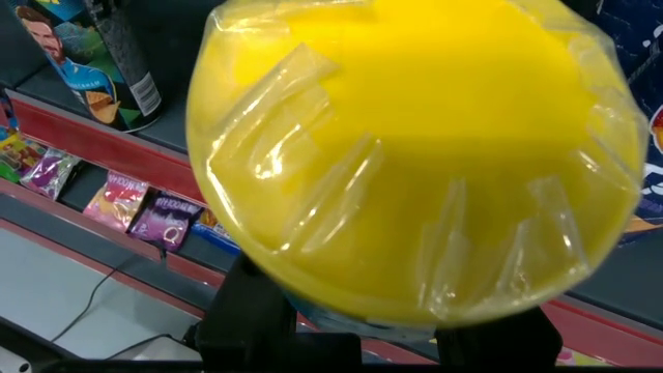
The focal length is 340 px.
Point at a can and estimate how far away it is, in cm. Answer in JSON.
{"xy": [79, 29], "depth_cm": 23.3}
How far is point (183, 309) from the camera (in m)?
1.030
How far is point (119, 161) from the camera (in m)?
0.326
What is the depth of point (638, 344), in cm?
24.9
